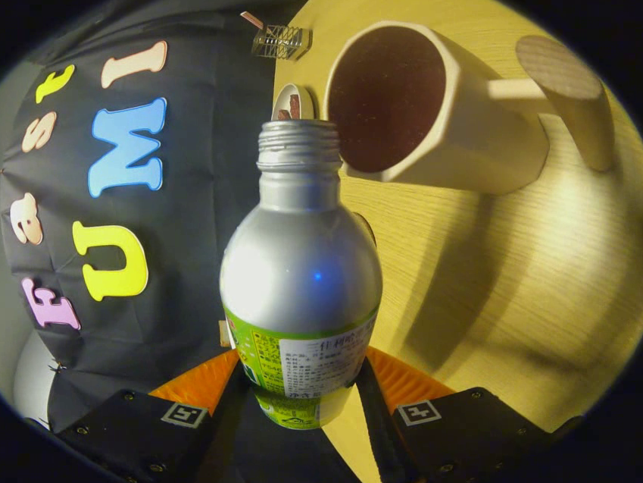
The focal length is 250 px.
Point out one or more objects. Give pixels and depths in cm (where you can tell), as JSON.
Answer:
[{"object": "cup", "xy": [417, 105]}, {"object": "table", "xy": [492, 286], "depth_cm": 15.4}, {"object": "bottle", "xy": [301, 271], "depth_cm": 7.3}]

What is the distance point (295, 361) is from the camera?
82 millimetres

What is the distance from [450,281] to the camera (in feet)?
0.642

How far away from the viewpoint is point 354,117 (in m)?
0.128

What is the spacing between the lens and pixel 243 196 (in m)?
0.724

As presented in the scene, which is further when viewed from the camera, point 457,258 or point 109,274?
point 109,274

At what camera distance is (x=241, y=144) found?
681mm

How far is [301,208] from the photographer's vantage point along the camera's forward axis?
7.9cm

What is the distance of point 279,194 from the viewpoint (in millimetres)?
78

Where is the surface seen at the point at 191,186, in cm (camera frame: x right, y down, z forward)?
(-38.9, -19.5, 66.4)

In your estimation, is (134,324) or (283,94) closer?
(283,94)

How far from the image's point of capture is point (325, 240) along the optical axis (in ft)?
0.254

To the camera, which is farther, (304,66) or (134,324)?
(134,324)

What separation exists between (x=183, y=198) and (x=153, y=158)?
18.9 cm

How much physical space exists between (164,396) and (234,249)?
0.082 m

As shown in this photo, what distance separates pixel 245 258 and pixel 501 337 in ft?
0.639

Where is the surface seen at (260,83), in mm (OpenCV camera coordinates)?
(-184, -599, 637)

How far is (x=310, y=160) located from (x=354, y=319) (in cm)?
6.2
